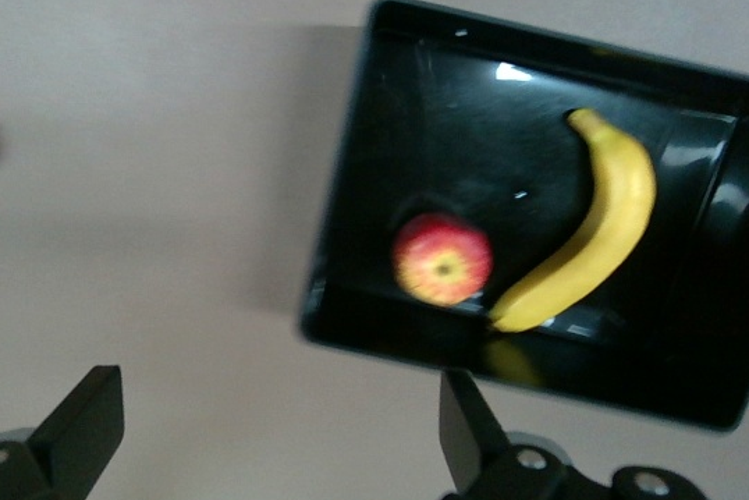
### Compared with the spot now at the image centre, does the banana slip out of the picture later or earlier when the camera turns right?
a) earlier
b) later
b

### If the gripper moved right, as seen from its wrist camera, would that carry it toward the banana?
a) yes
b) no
a

